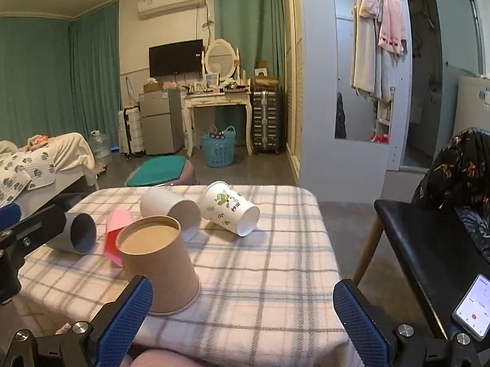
**Question:** Suppose a lens blur is added that grows stronger with distance from the camera. Which of the white cup at column 223, row 206 or the brown paper cup at column 151, row 246 would be less blurred?
**Answer:** The brown paper cup

**Question:** Relative to the brown paper cup at column 151, row 246, does the white cup at column 223, row 206 belong to the background or the foreground of the shot?
**Answer:** The background

**Question:** For the brown paper cup at column 151, row 246 to come late in a sideways sweep across the picture, which side should the sweep start on, left or right?
**Answer:** Right

**Question:** Hit the brown paper cup at column 151, row 246 sideways toward the nearest side edge of the frame. Which way is that, left or right?
**Answer:** Left

